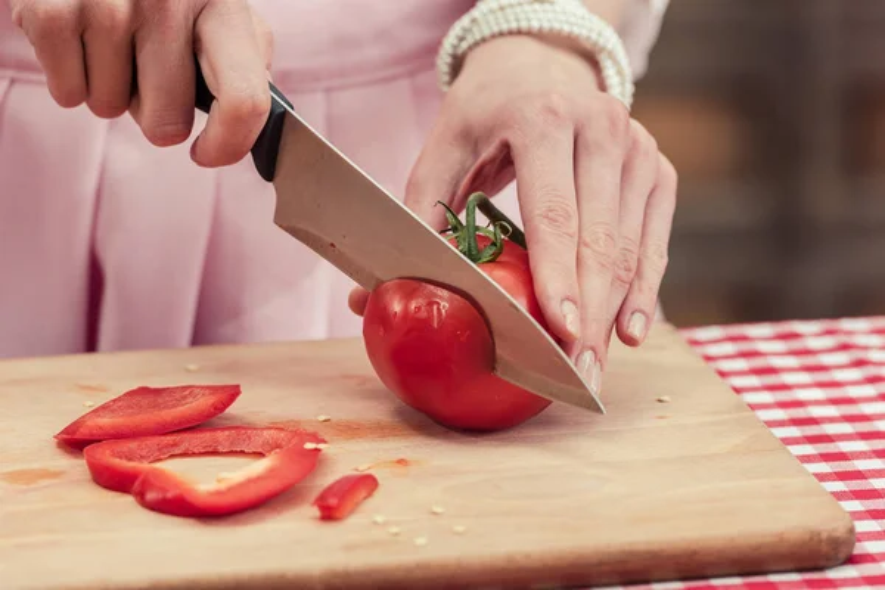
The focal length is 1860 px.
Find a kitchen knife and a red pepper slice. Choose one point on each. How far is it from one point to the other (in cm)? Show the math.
Kitchen knife: at (394, 245), depth ≈ 78.2 cm
Red pepper slice: at (201, 441), depth ≈ 78.4 cm
Gap in the image plane ≈ 11.6 cm
Depth gap = 78.4 − 78.2 = 0.2 cm
Total distance = √(gap in the image plane² + depth gap²) = √(11.6² + 0.2²) = 11.6 cm
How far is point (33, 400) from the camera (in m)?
0.85
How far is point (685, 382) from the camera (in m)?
0.86
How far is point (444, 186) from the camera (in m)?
0.86
